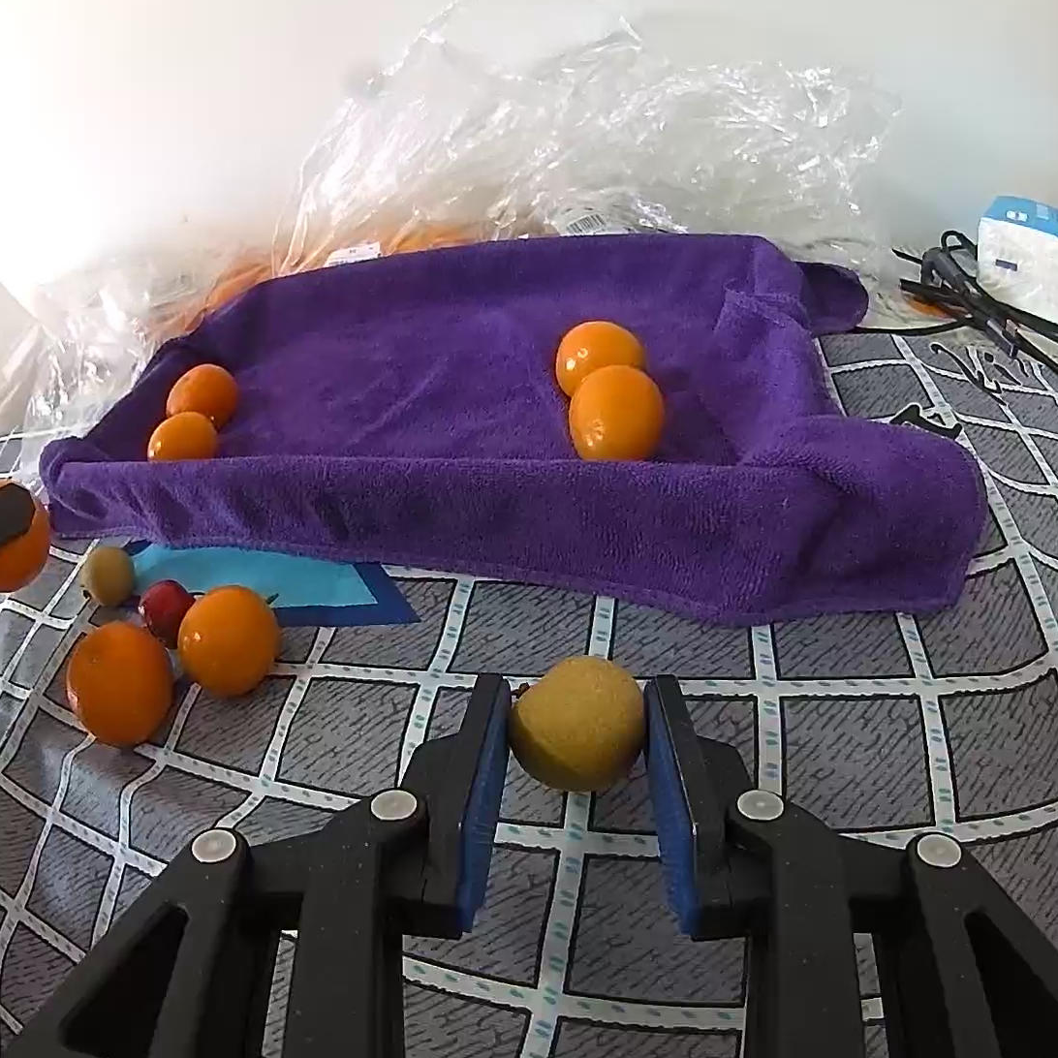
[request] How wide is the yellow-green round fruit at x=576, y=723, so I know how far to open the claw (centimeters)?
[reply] 2.7 cm
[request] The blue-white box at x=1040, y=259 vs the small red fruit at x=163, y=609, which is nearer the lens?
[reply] the small red fruit
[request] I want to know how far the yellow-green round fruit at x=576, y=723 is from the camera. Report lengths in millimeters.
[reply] 105 mm
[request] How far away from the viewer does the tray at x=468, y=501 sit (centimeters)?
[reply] 16.3 cm
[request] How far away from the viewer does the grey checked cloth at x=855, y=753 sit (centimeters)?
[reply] 12.2 cm
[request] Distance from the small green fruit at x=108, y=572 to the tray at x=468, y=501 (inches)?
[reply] 6.3 in
